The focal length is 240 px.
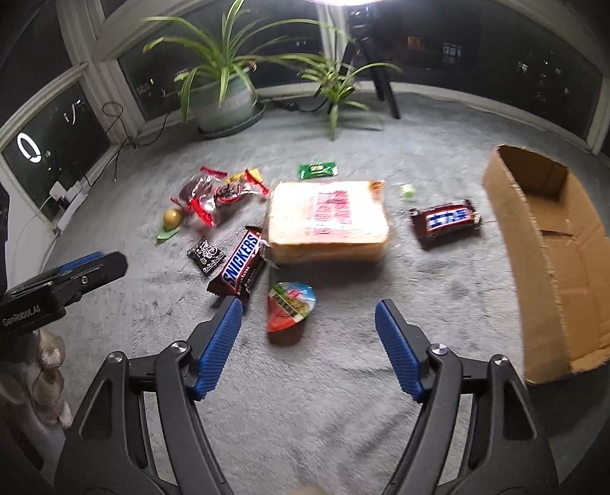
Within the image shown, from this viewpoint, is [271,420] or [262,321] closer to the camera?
[271,420]

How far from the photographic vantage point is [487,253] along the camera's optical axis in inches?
7.46

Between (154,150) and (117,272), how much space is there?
1.606 feet

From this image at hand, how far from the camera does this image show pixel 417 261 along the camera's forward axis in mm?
201

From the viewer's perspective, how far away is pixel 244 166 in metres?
0.33

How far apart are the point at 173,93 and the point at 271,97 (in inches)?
13.42

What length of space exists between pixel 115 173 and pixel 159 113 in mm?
288

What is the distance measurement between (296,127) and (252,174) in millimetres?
142

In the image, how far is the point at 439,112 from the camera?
368mm

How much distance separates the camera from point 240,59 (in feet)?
1.06

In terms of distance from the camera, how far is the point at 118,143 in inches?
23.02

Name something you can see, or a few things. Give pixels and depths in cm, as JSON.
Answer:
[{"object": "smaller plant", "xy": [336, 84], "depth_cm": 31.0}]

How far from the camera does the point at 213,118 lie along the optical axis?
37.8 centimetres

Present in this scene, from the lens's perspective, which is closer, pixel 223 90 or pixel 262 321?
pixel 262 321

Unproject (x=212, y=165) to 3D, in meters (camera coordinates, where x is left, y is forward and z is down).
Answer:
(0.154, 0.353, -0.124)

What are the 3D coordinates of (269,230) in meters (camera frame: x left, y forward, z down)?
(0.031, 0.197, -0.009)

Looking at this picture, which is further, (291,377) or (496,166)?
(496,166)

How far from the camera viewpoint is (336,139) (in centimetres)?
33.8
